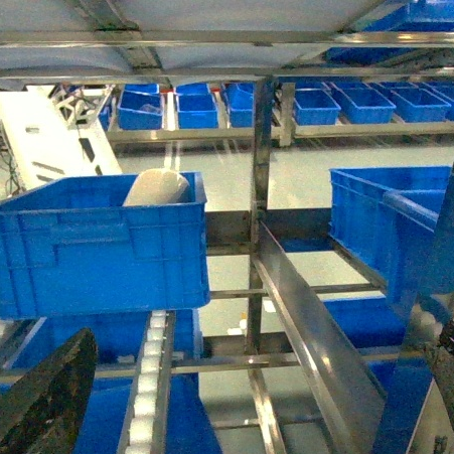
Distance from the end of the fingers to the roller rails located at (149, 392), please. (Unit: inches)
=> 15.5 in
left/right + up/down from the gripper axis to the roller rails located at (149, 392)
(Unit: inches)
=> 3.9 in left; 11.7 in down
